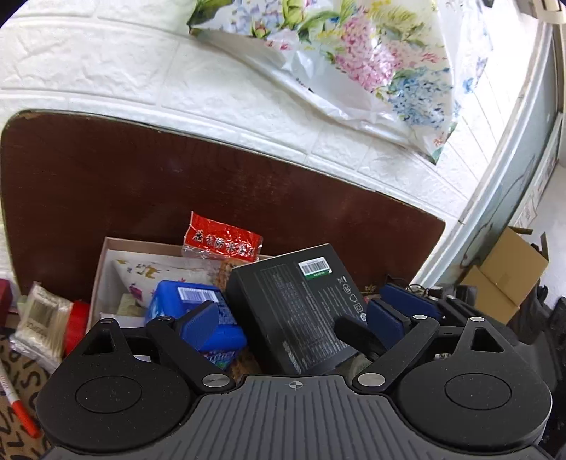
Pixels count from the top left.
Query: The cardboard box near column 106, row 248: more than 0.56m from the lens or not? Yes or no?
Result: no
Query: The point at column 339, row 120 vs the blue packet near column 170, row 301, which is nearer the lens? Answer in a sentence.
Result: Of the blue packet near column 170, row 301 and the point at column 339, row 120, the one nearer the lens is the blue packet near column 170, row 301.
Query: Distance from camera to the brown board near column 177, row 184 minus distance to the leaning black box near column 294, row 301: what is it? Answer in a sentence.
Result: Measured from the camera, the brown board near column 177, row 184 sits behind the leaning black box near column 294, row 301 by 0.061m.
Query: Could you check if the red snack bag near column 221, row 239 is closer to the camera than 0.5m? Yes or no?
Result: yes
